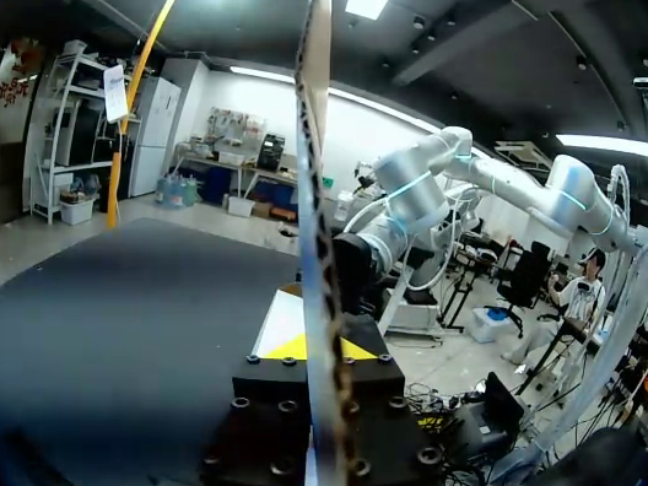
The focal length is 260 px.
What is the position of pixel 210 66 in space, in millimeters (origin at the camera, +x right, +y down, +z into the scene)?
(-2253, -3515, 3932)

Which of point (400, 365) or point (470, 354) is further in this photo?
point (470, 354)

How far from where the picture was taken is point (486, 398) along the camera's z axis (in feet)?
2.61

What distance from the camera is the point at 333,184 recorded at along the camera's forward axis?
4.77m

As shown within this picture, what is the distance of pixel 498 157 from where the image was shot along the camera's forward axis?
4462mm

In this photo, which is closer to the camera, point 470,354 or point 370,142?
point 470,354

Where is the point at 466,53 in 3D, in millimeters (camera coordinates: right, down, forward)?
(1936, -2536, 2383)

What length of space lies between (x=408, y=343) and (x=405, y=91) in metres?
4.30

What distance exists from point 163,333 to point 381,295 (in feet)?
6.07

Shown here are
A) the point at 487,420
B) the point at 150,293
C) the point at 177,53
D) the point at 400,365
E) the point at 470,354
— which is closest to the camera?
the point at 150,293

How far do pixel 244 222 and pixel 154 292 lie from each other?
346.6cm

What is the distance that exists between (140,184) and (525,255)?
5.61 m

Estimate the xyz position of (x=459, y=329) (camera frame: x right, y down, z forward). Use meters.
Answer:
(1.330, 0.850, 2.196)

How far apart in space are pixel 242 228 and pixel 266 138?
5.801 ft

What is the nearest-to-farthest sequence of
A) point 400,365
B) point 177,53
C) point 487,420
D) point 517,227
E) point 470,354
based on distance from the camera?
1. point 487,420
2. point 400,365
3. point 470,354
4. point 177,53
5. point 517,227

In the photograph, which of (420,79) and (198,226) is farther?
(420,79)

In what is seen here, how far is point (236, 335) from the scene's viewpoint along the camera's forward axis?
34.8 centimetres

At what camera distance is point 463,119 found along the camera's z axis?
4.21 m

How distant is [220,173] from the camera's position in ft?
13.52

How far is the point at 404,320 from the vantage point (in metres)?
1.80

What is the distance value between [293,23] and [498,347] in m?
4.98

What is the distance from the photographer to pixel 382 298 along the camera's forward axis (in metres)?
1.94

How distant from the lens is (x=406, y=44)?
2.83m
